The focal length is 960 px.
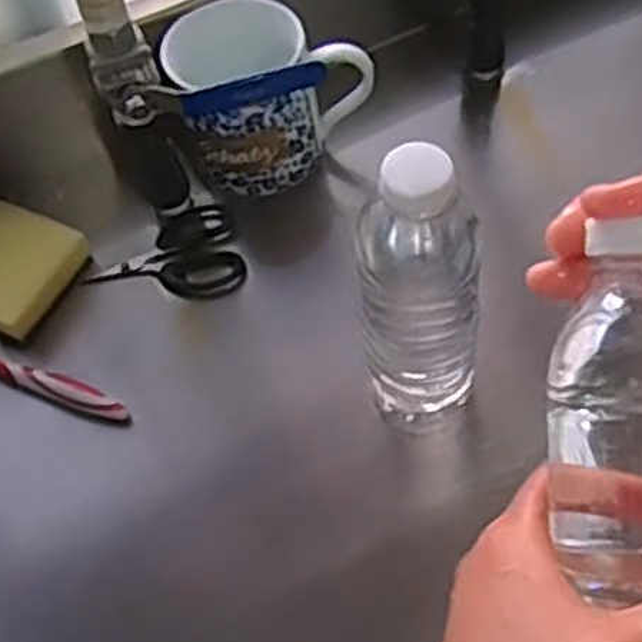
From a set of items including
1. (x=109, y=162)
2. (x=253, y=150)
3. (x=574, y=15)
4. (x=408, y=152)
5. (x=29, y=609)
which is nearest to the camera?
(x=408, y=152)

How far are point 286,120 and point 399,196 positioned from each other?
23.8 centimetres

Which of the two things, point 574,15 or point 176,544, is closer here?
point 176,544

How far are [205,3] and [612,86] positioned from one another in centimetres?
39.9

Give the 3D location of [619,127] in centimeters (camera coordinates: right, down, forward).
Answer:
(27.2, -17.6, 85.9)

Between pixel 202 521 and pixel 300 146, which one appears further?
pixel 300 146

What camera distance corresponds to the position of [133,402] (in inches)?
23.89

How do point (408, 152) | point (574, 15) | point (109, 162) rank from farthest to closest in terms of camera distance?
point (574, 15) → point (109, 162) → point (408, 152)

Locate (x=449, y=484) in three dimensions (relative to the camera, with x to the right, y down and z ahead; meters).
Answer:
(0.078, 0.098, 0.575)

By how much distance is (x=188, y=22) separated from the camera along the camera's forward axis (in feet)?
2.033

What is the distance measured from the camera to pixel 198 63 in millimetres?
621

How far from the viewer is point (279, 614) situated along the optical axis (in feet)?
1.772

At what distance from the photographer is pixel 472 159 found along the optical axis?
0.767 meters

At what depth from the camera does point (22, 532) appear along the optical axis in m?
0.564

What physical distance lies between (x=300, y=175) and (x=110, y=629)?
316 mm

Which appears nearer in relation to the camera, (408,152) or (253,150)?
(408,152)

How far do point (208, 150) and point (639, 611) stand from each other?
458 millimetres

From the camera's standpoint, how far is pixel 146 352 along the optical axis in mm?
620

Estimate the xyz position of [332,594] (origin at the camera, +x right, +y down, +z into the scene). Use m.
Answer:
(0.007, 0.154, 0.545)

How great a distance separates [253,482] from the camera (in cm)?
57.2

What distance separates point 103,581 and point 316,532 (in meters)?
0.121

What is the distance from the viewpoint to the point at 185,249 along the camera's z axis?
26.05 inches

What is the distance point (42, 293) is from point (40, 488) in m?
0.125
